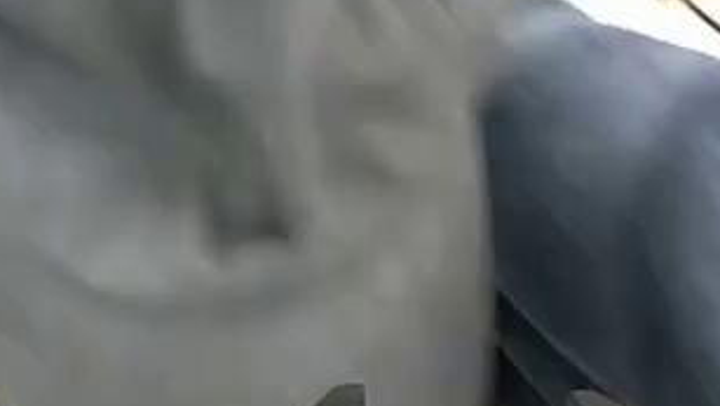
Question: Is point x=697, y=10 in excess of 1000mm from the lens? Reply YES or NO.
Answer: NO

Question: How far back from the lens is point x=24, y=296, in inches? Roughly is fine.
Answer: 9

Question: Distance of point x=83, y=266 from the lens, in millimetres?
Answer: 226

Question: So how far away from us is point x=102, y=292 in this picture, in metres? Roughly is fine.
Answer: 0.23

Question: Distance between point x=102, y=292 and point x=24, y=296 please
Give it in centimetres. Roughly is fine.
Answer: 2

